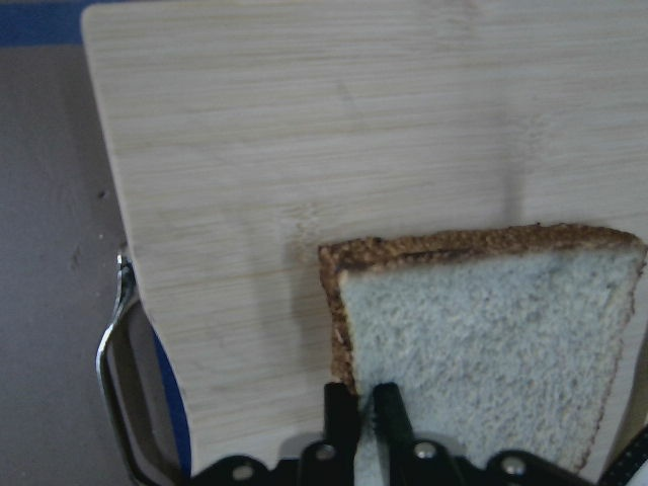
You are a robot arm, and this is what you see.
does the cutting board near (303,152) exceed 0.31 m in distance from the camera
No.
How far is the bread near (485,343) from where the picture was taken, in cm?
~15 cm.
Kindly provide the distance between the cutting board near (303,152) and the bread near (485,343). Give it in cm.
~8 cm.
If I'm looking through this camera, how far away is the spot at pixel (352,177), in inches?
~6 in.
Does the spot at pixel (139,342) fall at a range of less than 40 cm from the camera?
Yes.
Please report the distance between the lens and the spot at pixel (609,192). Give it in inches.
~6 in.
